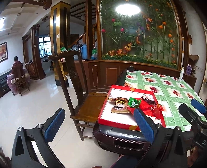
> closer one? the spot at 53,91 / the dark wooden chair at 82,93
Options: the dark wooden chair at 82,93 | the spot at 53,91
the dark wooden chair at 82,93
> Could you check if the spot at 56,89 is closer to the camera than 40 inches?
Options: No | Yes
No
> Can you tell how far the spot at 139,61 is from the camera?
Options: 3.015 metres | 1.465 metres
1.465 metres
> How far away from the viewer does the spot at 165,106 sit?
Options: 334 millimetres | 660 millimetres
334 millimetres
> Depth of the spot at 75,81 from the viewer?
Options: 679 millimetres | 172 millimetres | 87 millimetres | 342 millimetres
679 millimetres
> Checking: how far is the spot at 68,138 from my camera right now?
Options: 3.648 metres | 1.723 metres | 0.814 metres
0.814 metres
